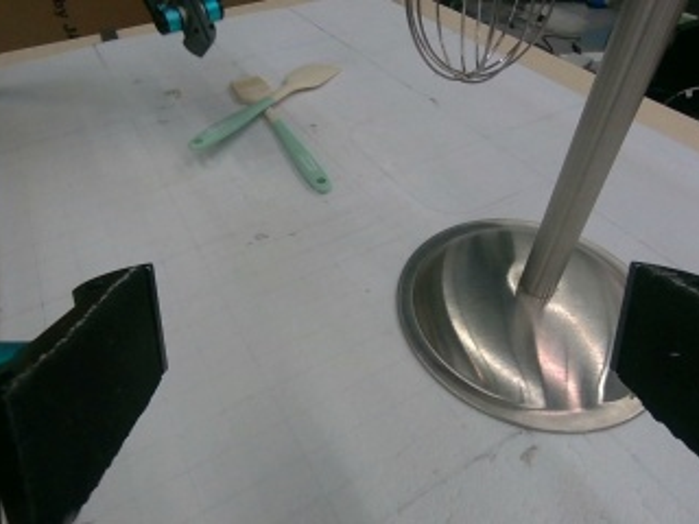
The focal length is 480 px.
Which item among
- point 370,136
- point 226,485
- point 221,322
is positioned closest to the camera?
point 226,485

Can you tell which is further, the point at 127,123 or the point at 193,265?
the point at 127,123

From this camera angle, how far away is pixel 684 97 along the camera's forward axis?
141.8 cm

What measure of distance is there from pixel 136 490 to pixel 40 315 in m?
0.128

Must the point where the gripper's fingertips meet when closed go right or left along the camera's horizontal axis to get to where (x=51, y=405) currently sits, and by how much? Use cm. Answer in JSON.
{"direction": "left", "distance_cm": 4.3}

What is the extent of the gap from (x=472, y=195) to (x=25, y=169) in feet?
1.148

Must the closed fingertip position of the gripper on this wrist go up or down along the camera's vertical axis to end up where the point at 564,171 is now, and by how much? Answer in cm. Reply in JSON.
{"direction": "up", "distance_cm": 4.6}

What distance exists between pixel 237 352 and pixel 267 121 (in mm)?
244

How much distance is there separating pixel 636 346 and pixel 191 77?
1.626 feet

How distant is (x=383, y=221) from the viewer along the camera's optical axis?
0.324m

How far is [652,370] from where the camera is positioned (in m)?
0.082

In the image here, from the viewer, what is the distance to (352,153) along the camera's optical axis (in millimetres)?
383

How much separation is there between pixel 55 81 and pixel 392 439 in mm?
496

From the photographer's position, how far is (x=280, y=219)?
326 mm

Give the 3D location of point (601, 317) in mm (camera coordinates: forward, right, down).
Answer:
(259, 136, 30)

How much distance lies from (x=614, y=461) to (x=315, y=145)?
29.6 centimetres

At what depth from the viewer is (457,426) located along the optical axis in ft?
0.729

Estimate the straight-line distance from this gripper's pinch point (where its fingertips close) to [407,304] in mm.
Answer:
160

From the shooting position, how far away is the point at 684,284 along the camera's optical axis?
76 mm

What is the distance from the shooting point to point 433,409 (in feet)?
0.750

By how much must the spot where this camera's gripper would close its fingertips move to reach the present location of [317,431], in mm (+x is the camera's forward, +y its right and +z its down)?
(108, -21, 73)

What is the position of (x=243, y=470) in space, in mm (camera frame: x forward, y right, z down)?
(208, -47, 92)

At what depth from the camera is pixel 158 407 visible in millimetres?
228

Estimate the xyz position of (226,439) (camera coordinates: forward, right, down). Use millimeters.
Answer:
(217, -57, 82)

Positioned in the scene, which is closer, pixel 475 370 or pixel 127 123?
pixel 475 370

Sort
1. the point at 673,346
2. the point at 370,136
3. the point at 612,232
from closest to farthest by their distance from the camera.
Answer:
the point at 673,346
the point at 612,232
the point at 370,136

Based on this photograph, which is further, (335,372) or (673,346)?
(335,372)
